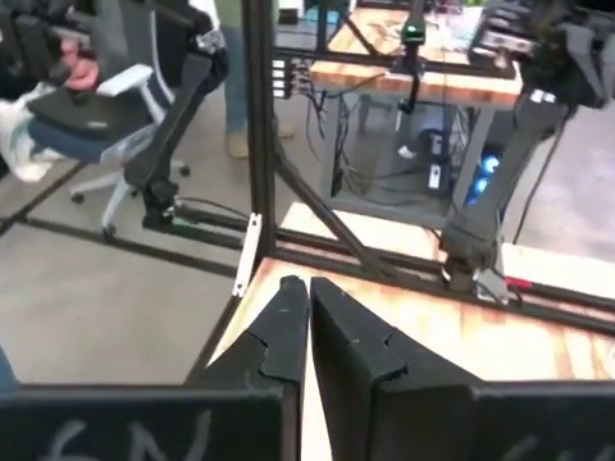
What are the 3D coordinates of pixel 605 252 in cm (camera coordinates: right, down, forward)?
(142.7, 10.8, 210.5)

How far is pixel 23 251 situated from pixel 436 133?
230.3cm

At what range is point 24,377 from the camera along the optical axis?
1.462 metres

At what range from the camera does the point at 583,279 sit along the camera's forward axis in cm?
80.3

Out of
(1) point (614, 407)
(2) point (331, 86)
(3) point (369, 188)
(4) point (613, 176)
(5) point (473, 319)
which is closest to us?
(1) point (614, 407)

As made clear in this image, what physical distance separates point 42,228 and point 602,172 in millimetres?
3241

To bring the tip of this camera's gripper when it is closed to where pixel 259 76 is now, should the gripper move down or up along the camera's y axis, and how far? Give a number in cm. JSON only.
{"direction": "up", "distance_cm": 24.1}

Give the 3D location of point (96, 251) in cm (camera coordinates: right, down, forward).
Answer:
(-103.4, 10.4, 196.8)

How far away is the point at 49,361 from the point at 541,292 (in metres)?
1.629

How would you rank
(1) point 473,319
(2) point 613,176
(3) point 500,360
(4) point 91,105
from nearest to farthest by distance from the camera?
1. (3) point 500,360
2. (1) point 473,319
3. (4) point 91,105
4. (2) point 613,176

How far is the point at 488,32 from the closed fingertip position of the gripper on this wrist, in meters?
0.379

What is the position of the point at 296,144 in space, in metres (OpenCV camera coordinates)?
(-0.077, -0.571, 2.754)

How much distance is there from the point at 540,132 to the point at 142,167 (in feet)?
2.209

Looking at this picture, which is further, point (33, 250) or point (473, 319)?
point (33, 250)

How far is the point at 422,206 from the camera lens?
2215 millimetres

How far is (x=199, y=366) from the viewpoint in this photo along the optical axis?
2.114ft

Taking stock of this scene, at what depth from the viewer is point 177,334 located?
1.637m

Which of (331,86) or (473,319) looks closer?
(473,319)

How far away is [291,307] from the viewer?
84mm

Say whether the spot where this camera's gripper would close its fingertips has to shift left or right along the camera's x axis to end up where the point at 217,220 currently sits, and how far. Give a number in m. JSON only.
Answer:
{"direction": "left", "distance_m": 0.196}

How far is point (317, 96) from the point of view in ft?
5.932

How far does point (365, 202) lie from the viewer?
7.301 feet

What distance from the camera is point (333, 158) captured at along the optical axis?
1916 millimetres

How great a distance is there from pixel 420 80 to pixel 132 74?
1.159m

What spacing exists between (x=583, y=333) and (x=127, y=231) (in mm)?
1952

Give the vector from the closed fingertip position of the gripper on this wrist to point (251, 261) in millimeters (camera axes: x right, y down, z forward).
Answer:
(-106, 40, 658)

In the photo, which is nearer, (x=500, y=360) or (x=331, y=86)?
(x=500, y=360)
